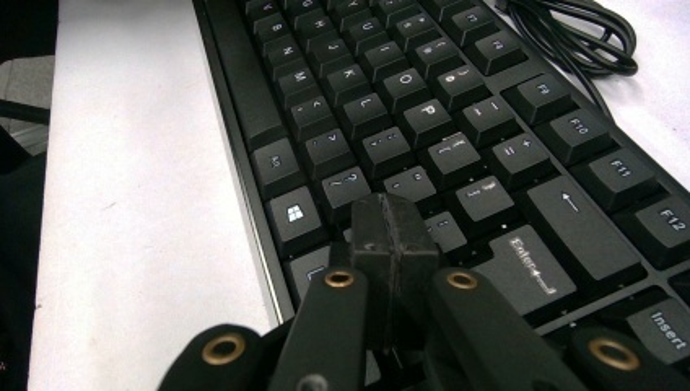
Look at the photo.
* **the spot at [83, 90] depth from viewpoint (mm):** 197
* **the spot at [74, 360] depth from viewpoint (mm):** 123
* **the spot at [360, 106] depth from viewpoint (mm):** 137
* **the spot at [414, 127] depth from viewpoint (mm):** 128
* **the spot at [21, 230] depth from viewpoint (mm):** 196
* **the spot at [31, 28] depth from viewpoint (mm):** 1015
